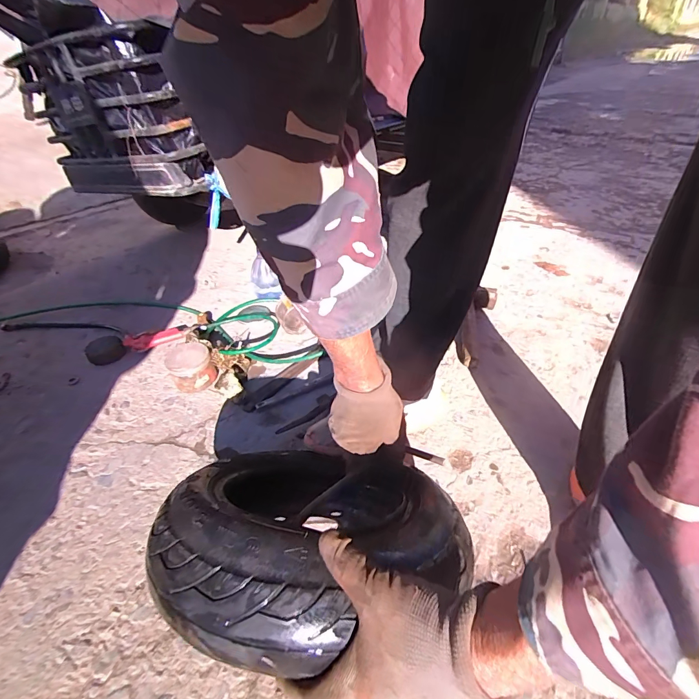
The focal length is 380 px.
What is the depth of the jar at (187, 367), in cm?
76.7
